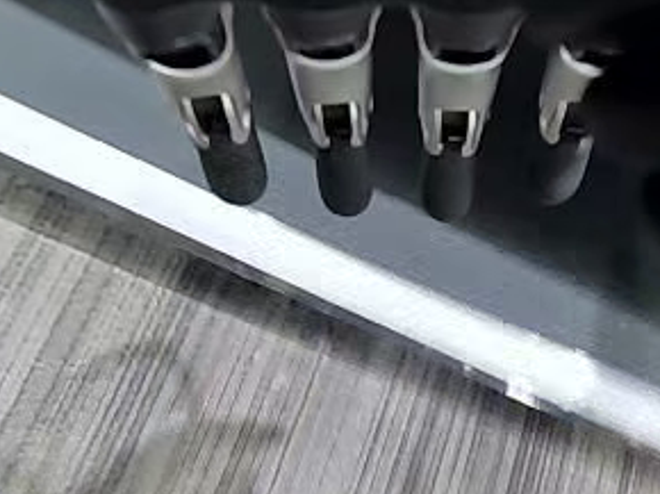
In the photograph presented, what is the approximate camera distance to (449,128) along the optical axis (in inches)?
6.08

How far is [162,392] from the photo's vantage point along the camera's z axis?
0.637m

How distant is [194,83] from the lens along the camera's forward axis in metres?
0.143

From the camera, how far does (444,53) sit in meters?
0.133

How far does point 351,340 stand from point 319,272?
166 mm

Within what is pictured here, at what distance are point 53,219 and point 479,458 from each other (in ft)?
1.451

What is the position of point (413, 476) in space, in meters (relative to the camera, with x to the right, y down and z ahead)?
(0.077, 0.218, 0.651)

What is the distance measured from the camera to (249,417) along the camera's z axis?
0.643m

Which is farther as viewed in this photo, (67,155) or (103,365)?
(103,365)

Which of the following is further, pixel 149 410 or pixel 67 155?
pixel 149 410

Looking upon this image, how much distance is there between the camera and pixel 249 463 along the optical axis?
0.627m

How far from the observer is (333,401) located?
0.665 m

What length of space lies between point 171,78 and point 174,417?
532mm

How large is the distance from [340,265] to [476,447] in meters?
0.262

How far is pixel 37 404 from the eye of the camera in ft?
2.018

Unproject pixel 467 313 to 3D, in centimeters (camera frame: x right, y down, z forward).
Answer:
(10.8, 5.1, 55.4)

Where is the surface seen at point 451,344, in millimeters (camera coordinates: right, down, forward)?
(95, 76, 548)

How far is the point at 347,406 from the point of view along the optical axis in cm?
66.6

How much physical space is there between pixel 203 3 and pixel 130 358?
57.5 cm

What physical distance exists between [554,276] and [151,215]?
0.318 metres
